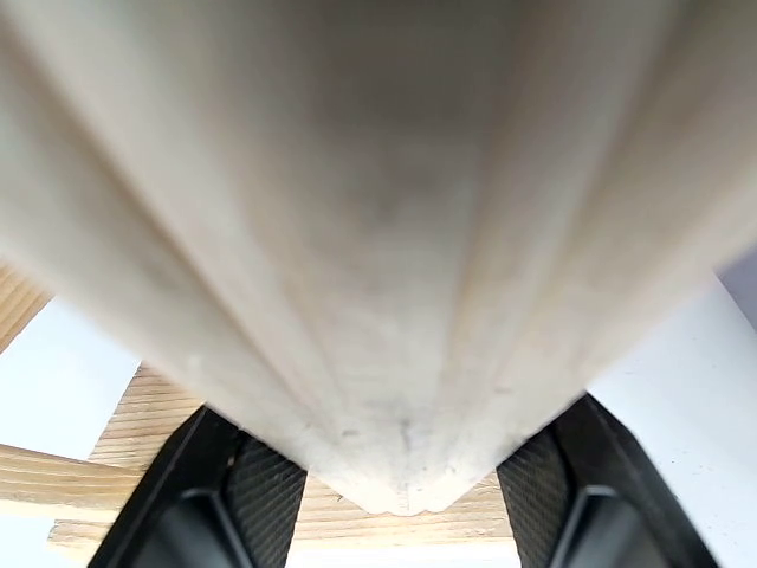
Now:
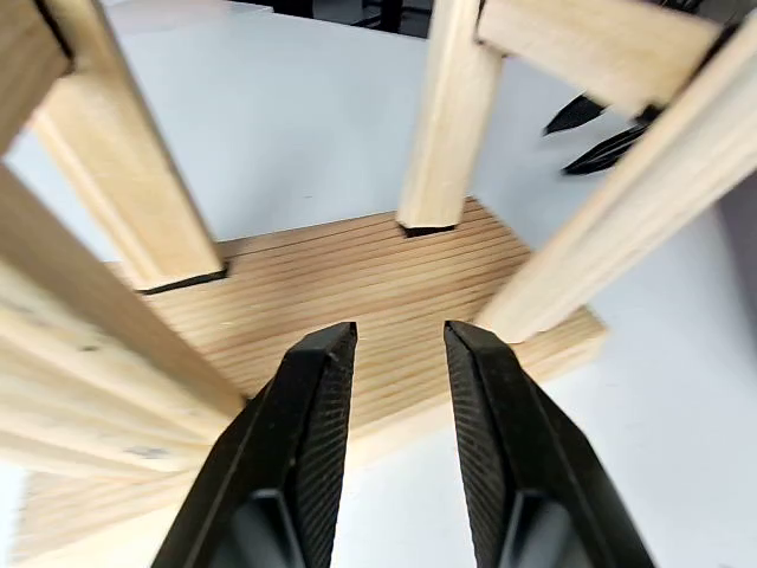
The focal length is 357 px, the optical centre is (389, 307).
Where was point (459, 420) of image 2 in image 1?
on the gripper
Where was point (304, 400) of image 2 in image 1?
on the gripper
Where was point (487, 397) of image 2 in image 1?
on the gripper
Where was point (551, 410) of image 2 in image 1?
on the gripper
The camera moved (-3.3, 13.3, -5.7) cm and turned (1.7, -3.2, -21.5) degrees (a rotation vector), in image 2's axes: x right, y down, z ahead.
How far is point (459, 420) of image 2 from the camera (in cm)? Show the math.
Same point in image 1: it moves with the camera, so can't triangulate
Depth ≈ 8.1 cm
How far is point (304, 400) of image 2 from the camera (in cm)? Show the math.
Same point in image 1: it moves with the camera, so can't triangulate
Depth ≈ 6.2 cm
